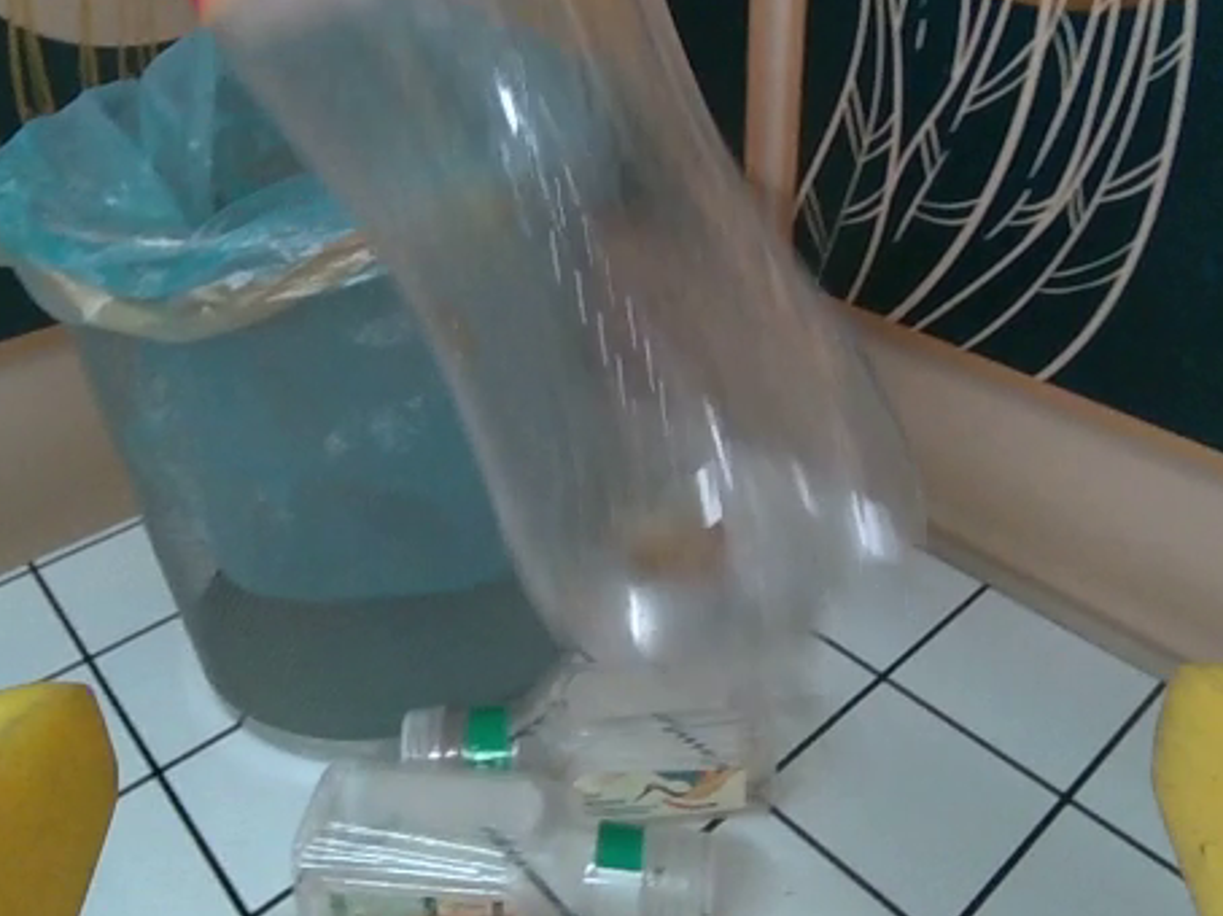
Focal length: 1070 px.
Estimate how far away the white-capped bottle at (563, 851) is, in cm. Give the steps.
Physical size: about 16.0 cm
Endpoints: (297, 846), (712, 855)
Size in the image = sqrt((712 - 297)^2 + (855 - 846)^2) = 415 px
Distance from the camera = focal length * physical size / size in the image = 1070 * 16.0 / 415 = 41.3 cm
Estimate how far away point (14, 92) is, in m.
0.625
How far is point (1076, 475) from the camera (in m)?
0.580
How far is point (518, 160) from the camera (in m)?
0.133
